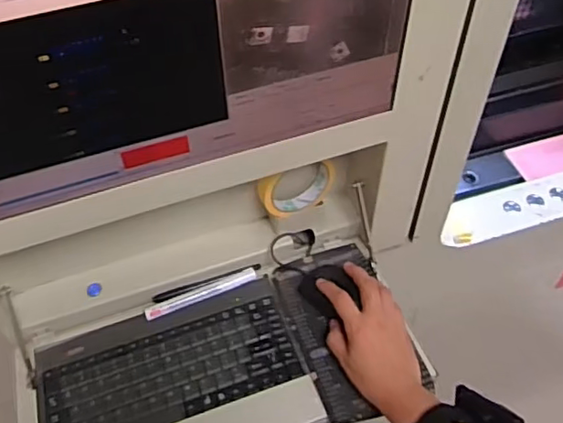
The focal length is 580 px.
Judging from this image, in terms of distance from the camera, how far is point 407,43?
20.09 inches

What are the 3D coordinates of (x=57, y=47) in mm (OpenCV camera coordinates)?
(-158, -116, 392)

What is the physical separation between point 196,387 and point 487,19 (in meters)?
0.474

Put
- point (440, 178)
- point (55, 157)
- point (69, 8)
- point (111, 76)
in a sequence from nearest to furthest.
1. point (69, 8)
2. point (111, 76)
3. point (55, 157)
4. point (440, 178)

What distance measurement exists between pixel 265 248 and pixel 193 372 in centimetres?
17.5

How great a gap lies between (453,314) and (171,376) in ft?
4.551

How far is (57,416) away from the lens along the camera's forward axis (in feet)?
2.083

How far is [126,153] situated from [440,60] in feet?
0.994

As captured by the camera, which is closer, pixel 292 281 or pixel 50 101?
pixel 50 101

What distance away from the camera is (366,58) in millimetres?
506

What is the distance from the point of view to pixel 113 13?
15.24 inches

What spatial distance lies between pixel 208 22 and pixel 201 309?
1.271 feet

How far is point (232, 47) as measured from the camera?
1.473ft

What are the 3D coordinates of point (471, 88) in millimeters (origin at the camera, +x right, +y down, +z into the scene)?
(191, -126, 587)

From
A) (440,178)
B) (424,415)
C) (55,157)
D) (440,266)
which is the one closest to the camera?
(55,157)

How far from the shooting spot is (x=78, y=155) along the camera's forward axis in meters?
0.480

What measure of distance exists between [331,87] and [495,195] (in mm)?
523

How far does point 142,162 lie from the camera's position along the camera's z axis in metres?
0.509

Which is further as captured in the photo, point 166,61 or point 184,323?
point 184,323

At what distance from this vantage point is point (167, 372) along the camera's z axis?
0.662 meters

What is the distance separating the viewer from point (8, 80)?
401mm

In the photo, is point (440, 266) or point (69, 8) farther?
point (440, 266)

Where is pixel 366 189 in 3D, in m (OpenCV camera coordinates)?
(0.103, -0.029, 0.718)
